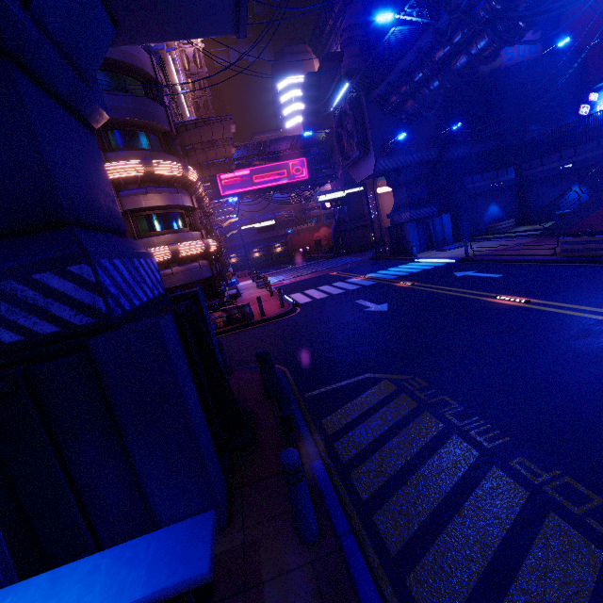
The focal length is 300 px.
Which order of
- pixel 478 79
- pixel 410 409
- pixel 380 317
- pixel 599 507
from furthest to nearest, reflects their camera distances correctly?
pixel 478 79, pixel 380 317, pixel 410 409, pixel 599 507

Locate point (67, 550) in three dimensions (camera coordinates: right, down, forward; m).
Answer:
(-2.66, 2.83, 3.42)

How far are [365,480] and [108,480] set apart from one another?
10.6 ft

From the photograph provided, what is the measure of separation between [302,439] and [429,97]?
22946 millimetres

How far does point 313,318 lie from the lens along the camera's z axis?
525 inches

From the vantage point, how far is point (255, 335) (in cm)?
1278

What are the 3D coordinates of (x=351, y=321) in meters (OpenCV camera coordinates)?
(1.94, 0.78, 11.59)

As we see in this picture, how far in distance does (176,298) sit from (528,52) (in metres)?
38.8

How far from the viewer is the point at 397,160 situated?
79.2ft

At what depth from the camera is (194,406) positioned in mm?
3707

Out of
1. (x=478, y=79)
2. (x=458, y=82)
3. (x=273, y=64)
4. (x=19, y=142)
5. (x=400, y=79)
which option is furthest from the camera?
(x=273, y=64)

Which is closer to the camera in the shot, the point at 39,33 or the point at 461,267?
the point at 39,33

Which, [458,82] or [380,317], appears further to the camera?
[458,82]

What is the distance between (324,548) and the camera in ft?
10.5

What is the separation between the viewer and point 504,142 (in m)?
27.2

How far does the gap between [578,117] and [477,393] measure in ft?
115

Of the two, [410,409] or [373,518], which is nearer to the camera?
[373,518]

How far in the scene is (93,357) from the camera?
3137 mm

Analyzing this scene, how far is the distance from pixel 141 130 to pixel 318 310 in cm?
1476

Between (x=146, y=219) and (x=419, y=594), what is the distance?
19.6 m

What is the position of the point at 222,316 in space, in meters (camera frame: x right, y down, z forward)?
(-3.94, 0.73, 15.10)

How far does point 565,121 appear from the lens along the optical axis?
2662 cm

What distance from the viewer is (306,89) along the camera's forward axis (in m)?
42.2
